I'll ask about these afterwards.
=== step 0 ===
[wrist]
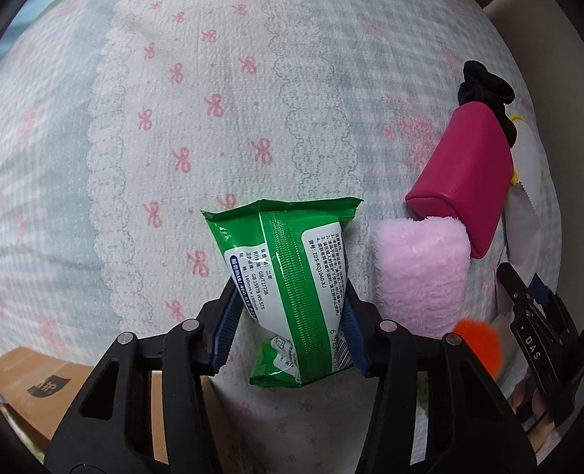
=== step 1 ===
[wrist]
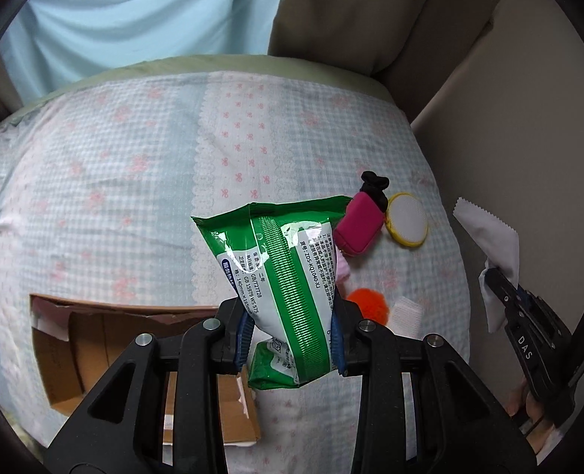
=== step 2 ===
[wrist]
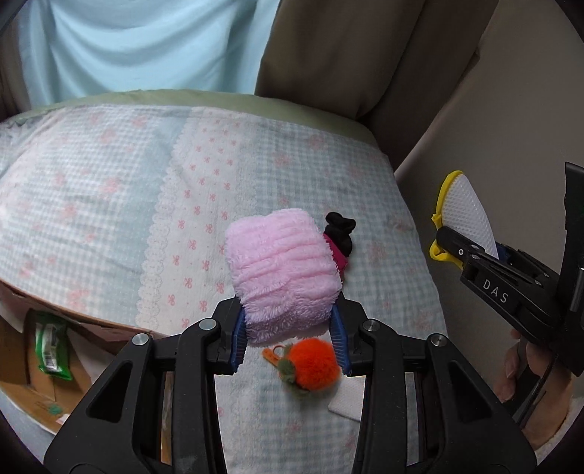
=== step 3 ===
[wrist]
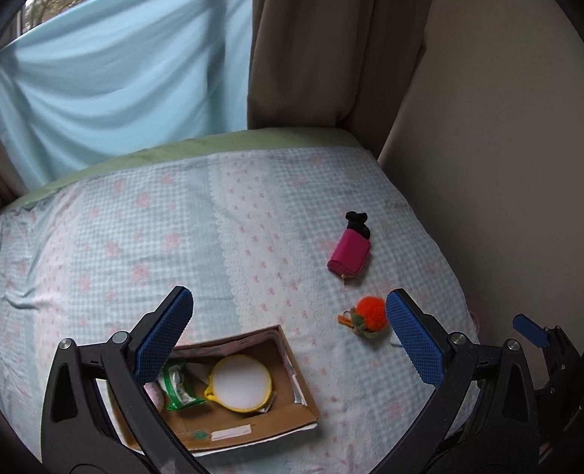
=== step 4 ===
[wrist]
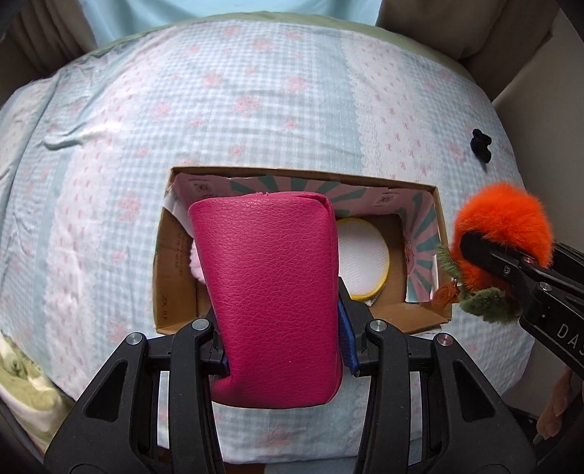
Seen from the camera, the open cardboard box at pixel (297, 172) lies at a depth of 9 inches.
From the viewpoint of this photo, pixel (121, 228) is 11 inches away.
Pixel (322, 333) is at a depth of 3 inches.
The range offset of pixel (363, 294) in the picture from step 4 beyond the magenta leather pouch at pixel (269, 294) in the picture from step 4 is 8 inches.
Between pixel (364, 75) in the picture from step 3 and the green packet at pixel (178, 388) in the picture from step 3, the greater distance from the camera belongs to pixel (364, 75) in the picture from step 3.
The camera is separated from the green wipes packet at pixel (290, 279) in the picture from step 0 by 3 inches.
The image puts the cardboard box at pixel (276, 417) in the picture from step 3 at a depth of 11 inches.
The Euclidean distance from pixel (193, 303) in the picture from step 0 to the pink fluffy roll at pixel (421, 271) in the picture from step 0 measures 5 inches.
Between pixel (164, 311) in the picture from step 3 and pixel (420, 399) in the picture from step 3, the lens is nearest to pixel (164, 311) in the picture from step 3.
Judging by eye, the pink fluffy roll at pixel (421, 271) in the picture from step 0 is 4 inches from the camera.
